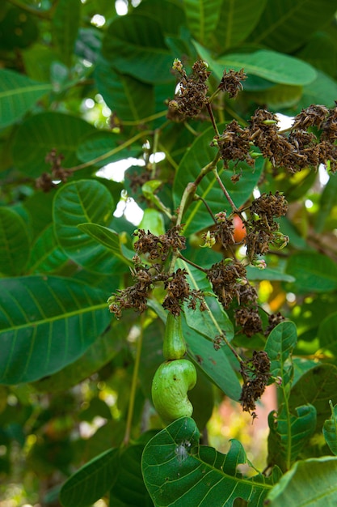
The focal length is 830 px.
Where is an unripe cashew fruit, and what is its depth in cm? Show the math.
Pixel: (174, 389)
Edges: (168, 423), (179, 359)
Span in the image = sqrt((179 - 168)**2 + (423 - 359)**2) = 65 px
Real span ~ 3.4 cm
Distance from the camera = focal length * real span / span in the image = 830 * 3.4 / 65 = 43.4 cm
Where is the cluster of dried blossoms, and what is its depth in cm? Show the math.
Pixel: (156, 276)
Edges: (143, 311), (173, 227)
Span in the image = sqrt((173 - 143)**2 + (311 - 227)**2) = 89 px
Real span ~ 4.7 cm
Distance from the camera = focal length * real span / span in the image = 830 * 4.7 / 89 = 43.8 cm
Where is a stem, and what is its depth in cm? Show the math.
Pixel: (134, 386)
Edges: (126, 445), (142, 315)
Span in the image = sqrt((142 - 126)**2 + (445 - 315)**2) = 131 px
Real span ~ 9.4 cm
Distance from the camera = focal length * real span / span in the image = 830 * 9.4 / 131 = 59.6 cm
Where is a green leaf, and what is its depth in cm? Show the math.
Pixel: (207, 334)
Edges: (187, 264), (229, 397)
Span in the image = sqrt((229 - 187)**2 + (397 - 264)**2) = 139 px
Real span ~ 8.4 cm
Distance from the camera = focal length * real span / span in the image = 830 * 8.4 / 139 = 50.2 cm
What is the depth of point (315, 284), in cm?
80.0
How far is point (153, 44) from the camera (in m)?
0.755
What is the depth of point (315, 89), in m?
0.753
